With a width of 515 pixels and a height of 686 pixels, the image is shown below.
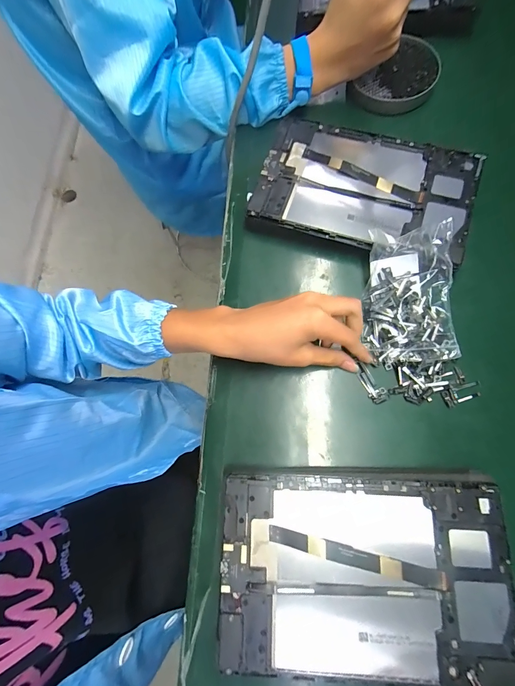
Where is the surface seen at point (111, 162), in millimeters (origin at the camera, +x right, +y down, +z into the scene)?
(-631, -779, 1347)

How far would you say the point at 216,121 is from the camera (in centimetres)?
40.9

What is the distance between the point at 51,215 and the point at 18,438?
1.553m

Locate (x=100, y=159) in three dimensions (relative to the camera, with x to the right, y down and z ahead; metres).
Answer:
(-0.682, -0.799, 1.353)

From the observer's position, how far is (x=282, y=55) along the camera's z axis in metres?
0.376

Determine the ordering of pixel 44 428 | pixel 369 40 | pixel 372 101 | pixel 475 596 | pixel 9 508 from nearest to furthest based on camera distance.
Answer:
1. pixel 9 508
2. pixel 44 428
3. pixel 475 596
4. pixel 369 40
5. pixel 372 101

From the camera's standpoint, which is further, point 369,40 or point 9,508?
point 369,40

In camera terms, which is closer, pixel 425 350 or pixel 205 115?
pixel 425 350

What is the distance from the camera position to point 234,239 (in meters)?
0.385

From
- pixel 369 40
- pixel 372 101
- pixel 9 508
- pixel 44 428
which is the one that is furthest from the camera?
pixel 372 101

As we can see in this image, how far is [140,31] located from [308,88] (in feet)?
0.656

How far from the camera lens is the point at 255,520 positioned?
0.908 ft

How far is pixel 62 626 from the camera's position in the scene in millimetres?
203

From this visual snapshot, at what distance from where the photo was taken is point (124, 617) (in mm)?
294

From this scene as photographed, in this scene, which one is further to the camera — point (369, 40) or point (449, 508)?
point (369, 40)

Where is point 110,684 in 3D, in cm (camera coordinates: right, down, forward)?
(-12.6, 29.2, 26.7)

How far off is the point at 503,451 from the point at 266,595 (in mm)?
305

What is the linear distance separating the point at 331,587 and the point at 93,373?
0.321m

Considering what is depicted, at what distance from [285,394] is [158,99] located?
387 millimetres

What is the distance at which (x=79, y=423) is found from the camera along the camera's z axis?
247 mm

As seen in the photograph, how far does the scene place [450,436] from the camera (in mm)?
395

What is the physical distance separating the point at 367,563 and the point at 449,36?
2.077 ft

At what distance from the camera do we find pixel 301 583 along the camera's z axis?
10.38 inches
